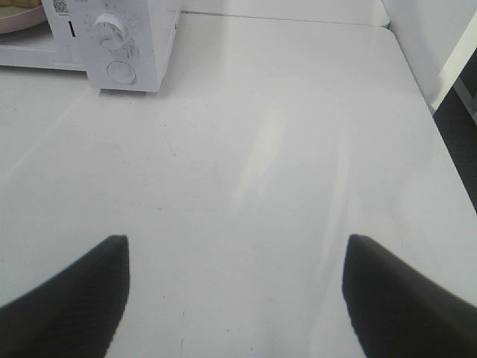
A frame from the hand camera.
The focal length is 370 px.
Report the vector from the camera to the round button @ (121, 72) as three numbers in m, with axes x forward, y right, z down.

(0.487, -0.152, -0.119)

